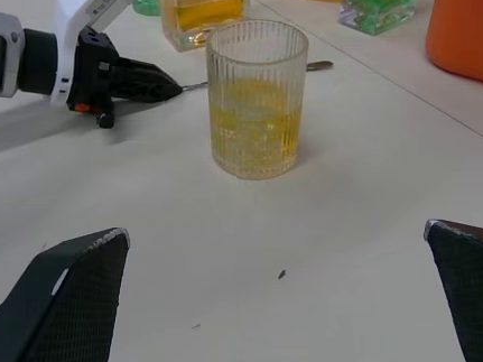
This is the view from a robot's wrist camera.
1. What's the little yellow-orange liquid at (254, 117)'s width? [centimetres]
Around 6.4cm.
2. Could you estimate how far the little yellow-orange liquid at (254, 117) is from the camera? [centimetres]
Around 30.2cm.
